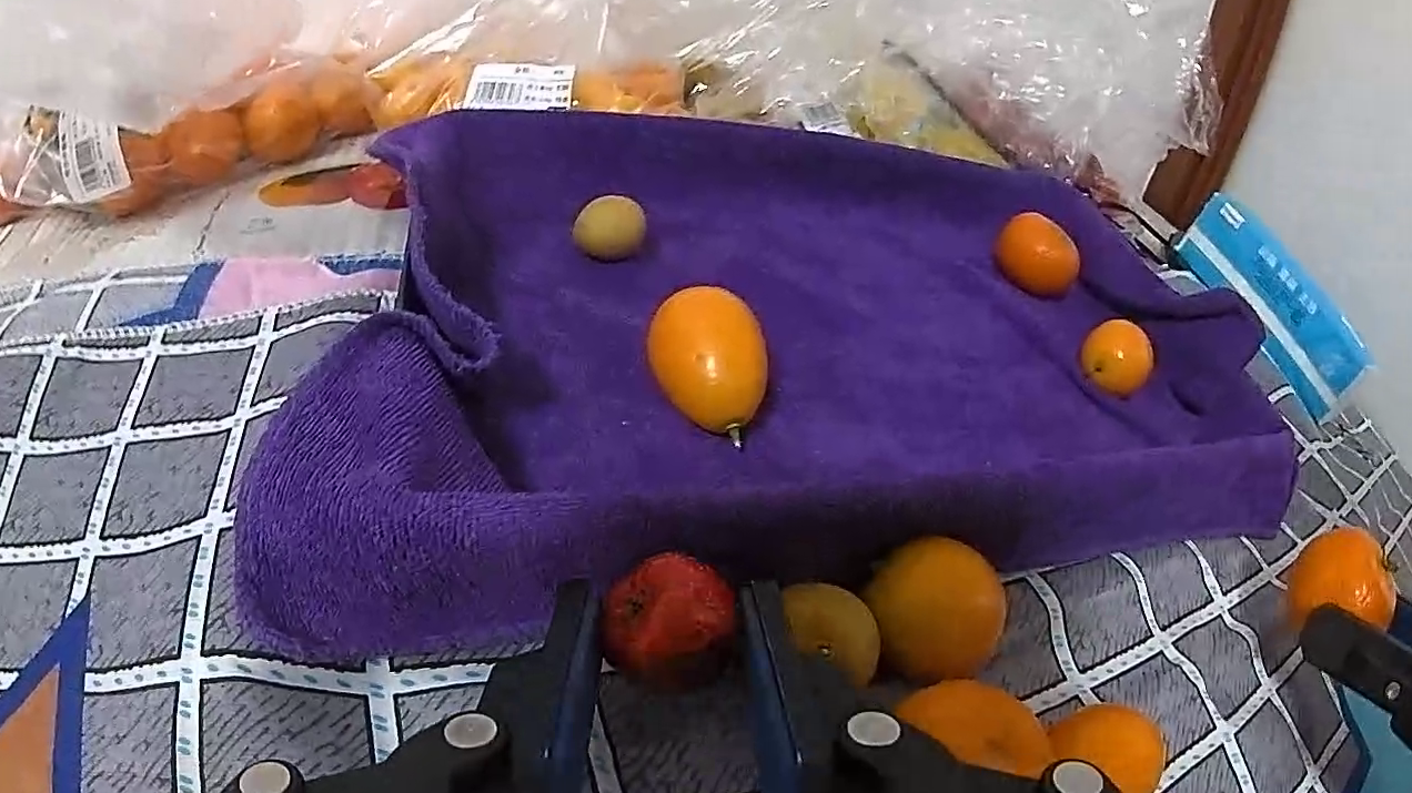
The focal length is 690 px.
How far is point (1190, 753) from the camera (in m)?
0.132
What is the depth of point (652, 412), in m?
0.190
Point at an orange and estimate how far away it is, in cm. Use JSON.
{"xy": [1120, 741], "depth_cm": 11.2}
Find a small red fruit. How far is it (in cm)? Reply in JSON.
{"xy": [669, 610], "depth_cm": 10.7}
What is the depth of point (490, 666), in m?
0.132
